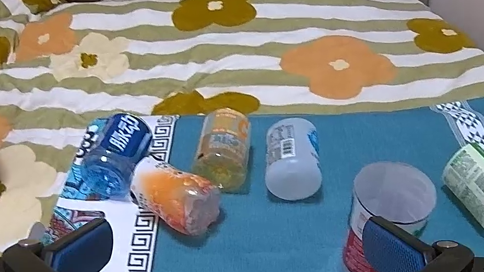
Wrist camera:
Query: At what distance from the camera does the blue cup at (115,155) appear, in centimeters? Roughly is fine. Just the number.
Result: 40
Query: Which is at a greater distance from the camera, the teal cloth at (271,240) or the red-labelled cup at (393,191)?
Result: teal cloth
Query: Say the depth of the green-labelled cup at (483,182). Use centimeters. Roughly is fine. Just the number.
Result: 34
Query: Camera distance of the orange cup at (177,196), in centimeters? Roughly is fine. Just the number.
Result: 36
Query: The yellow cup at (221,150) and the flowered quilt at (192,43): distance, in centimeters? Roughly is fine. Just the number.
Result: 71
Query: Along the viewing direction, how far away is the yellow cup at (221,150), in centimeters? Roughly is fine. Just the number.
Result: 40
